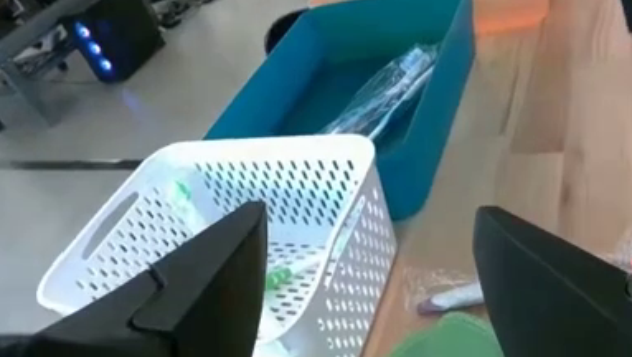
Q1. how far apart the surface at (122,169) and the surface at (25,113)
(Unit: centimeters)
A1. ~155.7 centimeters

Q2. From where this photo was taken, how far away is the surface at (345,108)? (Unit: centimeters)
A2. Looks like 52.2 centimeters.

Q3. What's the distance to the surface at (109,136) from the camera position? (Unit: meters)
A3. 2.840 meters, roughly.

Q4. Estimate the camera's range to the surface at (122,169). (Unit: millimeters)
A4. That's 2510 millimeters.

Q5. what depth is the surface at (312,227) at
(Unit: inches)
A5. The surface at (312,227) sits about 15.7 inches away.

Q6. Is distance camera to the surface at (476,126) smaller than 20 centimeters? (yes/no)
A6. No

